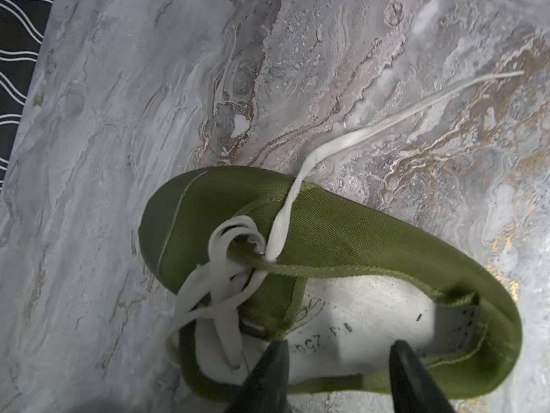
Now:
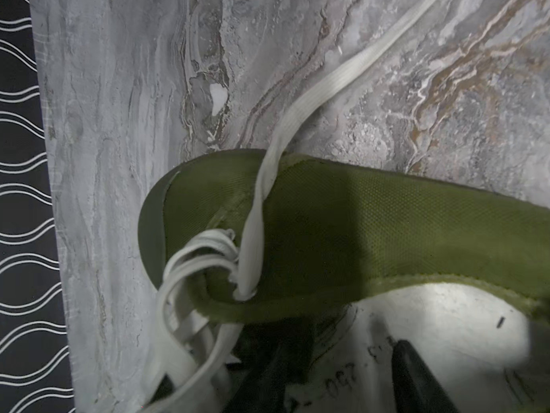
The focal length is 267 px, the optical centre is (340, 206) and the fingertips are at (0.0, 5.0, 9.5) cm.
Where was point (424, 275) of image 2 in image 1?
[383, 269]
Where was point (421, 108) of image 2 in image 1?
[390, 176]
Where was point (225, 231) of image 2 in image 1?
[253, 223]
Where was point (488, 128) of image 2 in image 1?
[427, 199]
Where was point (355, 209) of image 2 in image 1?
[345, 227]
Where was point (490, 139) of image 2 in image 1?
[427, 206]
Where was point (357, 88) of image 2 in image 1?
[351, 152]
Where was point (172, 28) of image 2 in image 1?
[212, 63]
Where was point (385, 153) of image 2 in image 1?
[362, 199]
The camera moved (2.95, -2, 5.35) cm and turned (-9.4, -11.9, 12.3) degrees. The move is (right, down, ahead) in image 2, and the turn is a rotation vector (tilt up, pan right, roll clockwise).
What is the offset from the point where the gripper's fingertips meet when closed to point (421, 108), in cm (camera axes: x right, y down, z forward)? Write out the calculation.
Same point in image 1: (390, 176)
Lens distortion: small
Corrected for the turn = (390, 176) rotated by (9.4, 11.9, -12.3) degrees = (440, 110)
Parallax in x = 440 - 421 = 19 px
Pixels from centre = 440 - 340 = 100 px
Depth = (focal length * move right - pixels from centre * move ahead) / parallax = (267 * 2.95 - 100 * 5.35) / 19 = (787.65 - 535) / 19 = 252.65 / 19 = 13.3 cm
Right of the camera: about 4.0 cm
Down from the camera: about -4.6 cm
From the fingertips = (right, down, depth) - fingertips = (4.0, -4.6, 13.3) - (0.0, 5.0, 9.5) = (4.0, -9.6, 3.8) cm
Is that point where the fingertips would close? no
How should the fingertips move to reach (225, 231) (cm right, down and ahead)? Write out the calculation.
Same point in image 1: (253, 223)
Lens distortion: small
Corrected for the turn = (253, 223) rotated by (9.4, 11.9, -12.3) degrees = (312, 191)
Parallax in x = 312 - 225 = 87 px
Pixels from centre = 312 - 340 = -28 px
Depth = (focal length * move right - pixels from centre * move ahead) / parallax = (267 * 2.95 - (-28) * 5.35) / 87 = (787.65 - (-149.8)) / 87 = 937.45 / 87 = 10.8 cm
Right of the camera = (x - centre x) * depth / focal length = (225 - 340) * 10.8 / 267 = -4.7 cm
Down from the camera = (y - centre y) * depth / focal length = (231 - 206) * 10.8 / 267 = 1.0 cm
From the fingertips = (right, down, depth) - fingertips = (-4.7, 1.0, 10.8) - (0.0, 5.0, 9.5) = (-4.7, -4.0, 1.3) cm
Is that point where the fingertips would close? no
